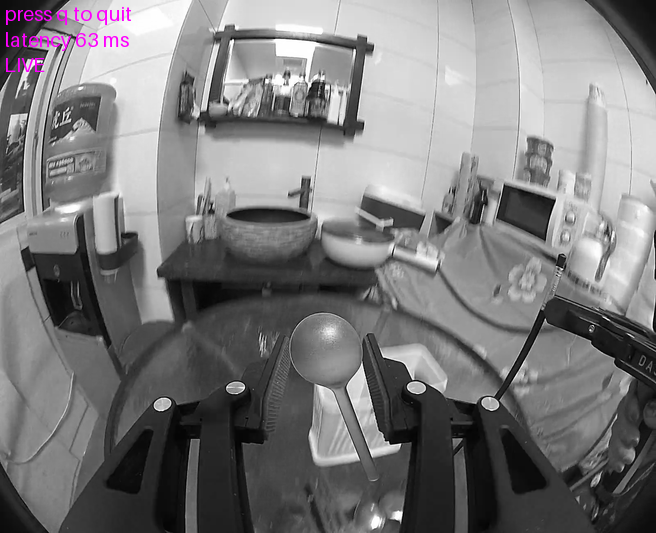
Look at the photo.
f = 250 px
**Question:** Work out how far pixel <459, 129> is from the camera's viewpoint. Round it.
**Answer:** 44 inches.

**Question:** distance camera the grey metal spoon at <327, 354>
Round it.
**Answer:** 4 inches.

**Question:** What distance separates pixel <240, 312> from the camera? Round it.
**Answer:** 23 inches.

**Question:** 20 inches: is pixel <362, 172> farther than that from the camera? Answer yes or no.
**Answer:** Yes.

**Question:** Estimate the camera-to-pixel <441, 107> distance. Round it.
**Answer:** 42 inches.

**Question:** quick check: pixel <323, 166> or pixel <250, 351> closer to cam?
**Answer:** Pixel <250, 351>.

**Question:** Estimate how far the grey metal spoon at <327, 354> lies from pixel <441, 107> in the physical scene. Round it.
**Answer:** 59 inches.

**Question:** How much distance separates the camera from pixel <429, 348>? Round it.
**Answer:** 21 inches.

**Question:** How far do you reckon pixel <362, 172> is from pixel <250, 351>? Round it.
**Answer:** 40 inches.

